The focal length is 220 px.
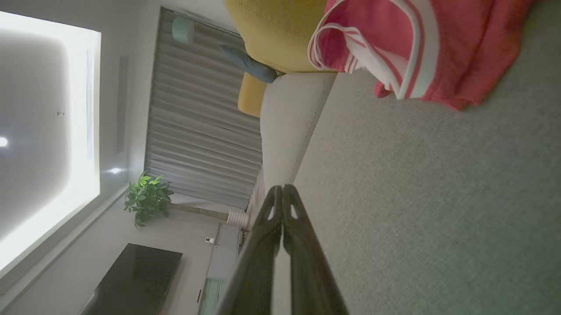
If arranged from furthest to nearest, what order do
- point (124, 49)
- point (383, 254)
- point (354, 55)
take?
1. point (124, 49)
2. point (354, 55)
3. point (383, 254)

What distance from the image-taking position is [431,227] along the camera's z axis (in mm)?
147

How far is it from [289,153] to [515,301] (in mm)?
625

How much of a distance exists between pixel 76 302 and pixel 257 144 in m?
3.162

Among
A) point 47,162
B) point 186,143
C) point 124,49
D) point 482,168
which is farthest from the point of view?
point 186,143

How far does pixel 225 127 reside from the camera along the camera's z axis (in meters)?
3.828

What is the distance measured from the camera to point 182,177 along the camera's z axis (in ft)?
13.486

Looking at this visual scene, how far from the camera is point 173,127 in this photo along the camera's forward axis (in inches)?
146.58

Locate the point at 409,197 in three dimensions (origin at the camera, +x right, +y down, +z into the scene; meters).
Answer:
(0.101, 0.018, 0.168)

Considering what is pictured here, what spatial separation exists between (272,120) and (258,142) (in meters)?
2.810

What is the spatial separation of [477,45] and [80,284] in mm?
3410

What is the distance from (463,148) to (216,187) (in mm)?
4371

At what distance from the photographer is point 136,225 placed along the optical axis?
319.7 centimetres

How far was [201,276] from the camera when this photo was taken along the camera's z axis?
2839 mm

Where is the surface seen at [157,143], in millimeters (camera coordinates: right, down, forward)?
(-2185, -555, 3797)

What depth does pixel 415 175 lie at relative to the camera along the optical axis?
6.60 inches

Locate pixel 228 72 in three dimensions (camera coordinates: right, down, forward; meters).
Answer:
(-0.849, -1.667, 3.482)

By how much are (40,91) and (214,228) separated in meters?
2.695

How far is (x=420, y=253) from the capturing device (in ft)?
0.495

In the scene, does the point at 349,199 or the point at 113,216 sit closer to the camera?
the point at 349,199

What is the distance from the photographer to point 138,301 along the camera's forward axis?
2.269 metres

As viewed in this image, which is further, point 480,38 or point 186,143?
point 186,143
